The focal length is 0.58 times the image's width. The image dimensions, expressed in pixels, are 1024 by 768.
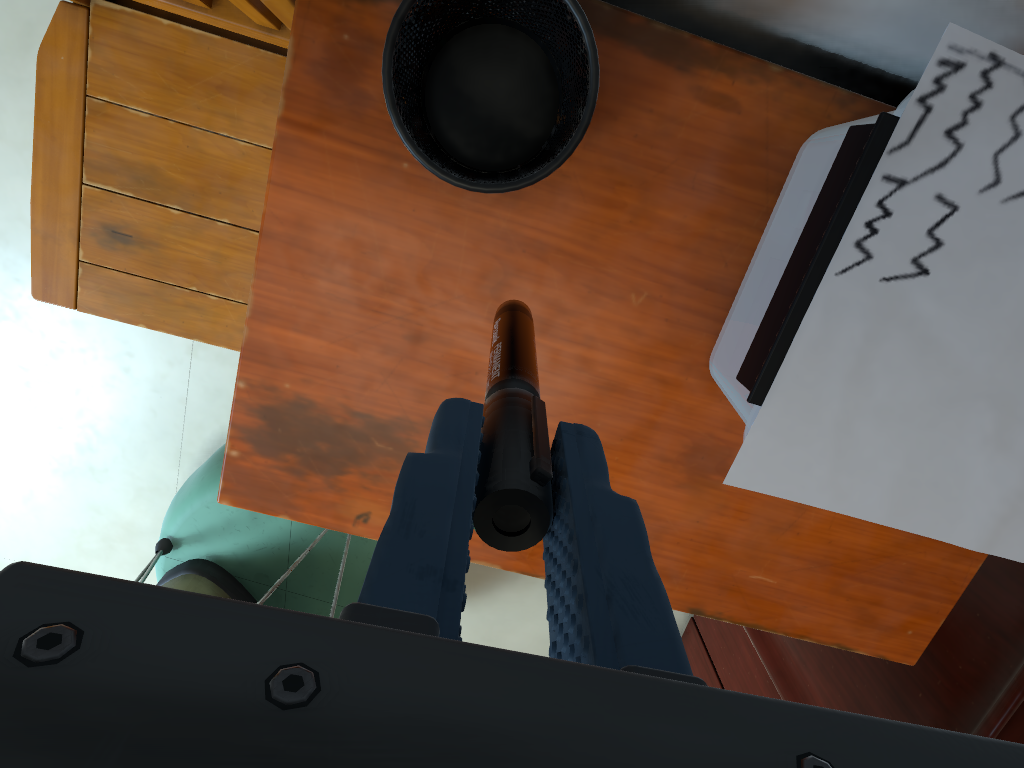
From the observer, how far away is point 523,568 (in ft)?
1.52

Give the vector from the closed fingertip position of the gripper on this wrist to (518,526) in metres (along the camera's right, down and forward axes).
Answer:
(0.001, 0.014, -0.026)

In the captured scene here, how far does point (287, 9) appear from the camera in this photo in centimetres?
36.8

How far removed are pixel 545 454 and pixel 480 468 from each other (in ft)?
0.05

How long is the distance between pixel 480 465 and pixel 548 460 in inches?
0.61

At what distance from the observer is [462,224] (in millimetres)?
375

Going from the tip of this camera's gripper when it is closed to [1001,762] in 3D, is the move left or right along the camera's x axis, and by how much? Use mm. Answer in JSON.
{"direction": "right", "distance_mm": 52}

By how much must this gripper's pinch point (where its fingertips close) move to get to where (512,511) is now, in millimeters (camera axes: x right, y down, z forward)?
(0, 11, -27)

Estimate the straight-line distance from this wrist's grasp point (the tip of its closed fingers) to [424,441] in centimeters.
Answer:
28.1

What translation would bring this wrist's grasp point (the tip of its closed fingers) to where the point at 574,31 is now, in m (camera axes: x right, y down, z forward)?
(0.028, -0.173, 0.120)

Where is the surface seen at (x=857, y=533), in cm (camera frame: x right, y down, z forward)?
(26.2, 11.3, 46.2)

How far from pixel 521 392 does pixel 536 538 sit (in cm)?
4.6

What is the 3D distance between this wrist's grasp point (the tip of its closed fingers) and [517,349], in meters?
0.05

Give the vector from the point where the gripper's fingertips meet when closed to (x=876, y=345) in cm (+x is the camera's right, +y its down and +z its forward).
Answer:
(16.8, -3.3, 13.0)

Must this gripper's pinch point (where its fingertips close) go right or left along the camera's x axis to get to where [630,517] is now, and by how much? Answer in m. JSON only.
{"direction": "right", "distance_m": 0.022}

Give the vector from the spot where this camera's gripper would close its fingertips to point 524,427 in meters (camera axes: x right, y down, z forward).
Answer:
(0.003, -0.005, -0.008)

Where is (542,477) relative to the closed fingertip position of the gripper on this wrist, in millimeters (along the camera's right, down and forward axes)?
(6, 3, -29)

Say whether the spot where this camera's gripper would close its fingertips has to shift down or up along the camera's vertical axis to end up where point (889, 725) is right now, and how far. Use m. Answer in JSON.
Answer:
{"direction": "down", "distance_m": 0.022}

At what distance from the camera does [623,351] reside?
0.41 m

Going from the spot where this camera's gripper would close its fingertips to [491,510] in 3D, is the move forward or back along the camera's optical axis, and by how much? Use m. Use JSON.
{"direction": "back", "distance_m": 0.029}
